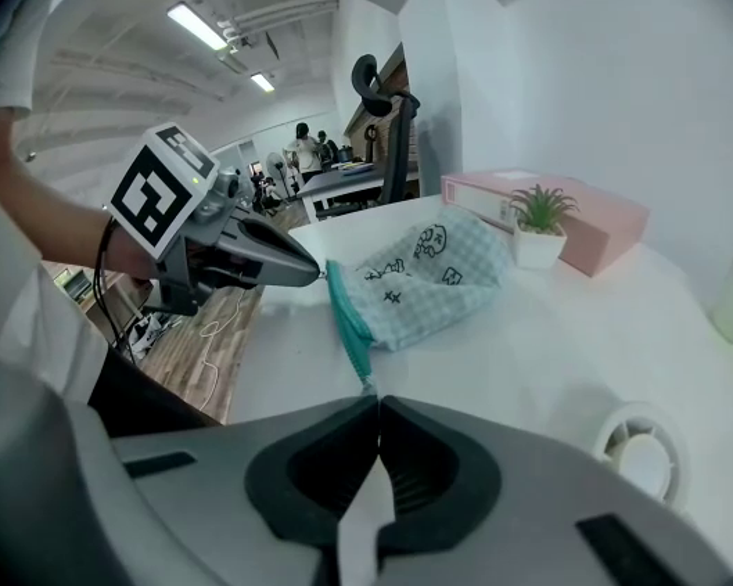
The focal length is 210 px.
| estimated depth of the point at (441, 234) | 7.0 in |
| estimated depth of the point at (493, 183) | 11.2 in |
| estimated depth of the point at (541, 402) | 3.9 in |
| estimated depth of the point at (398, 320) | 6.4 in |
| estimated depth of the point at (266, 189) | 164.6 in |
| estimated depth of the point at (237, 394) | 6.1 in |
